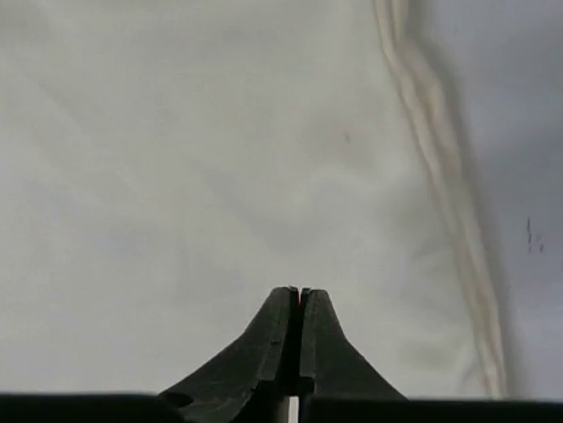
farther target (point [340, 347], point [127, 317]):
point [127, 317]
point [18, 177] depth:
11 inches
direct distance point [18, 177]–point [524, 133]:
9 inches
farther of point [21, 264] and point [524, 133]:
point [21, 264]
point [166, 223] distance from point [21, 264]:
4 inches
